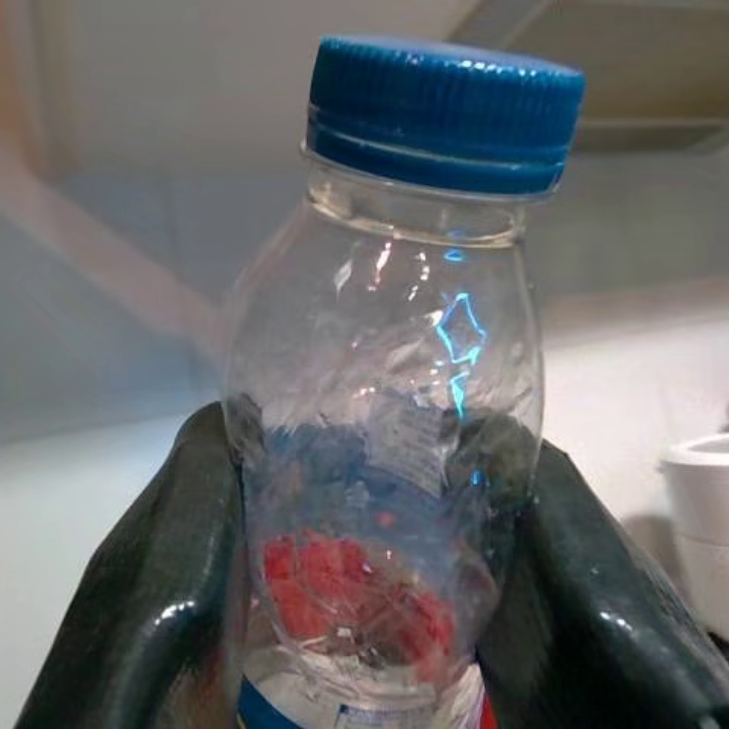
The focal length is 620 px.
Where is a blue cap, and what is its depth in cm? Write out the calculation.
Location: (436, 114)
Edge pixels: (310, 94), (572, 136)
Size in the image = √((572 − 310)² + (136 − 94)²) = 265 px
Physical size ≈ 2.7 cm
Distance = focal length × physical size / size in the image = 620 × 2.7 / 265 = 6.3 cm
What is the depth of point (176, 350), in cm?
54.3
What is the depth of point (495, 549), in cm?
7.0
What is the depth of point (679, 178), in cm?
83.0
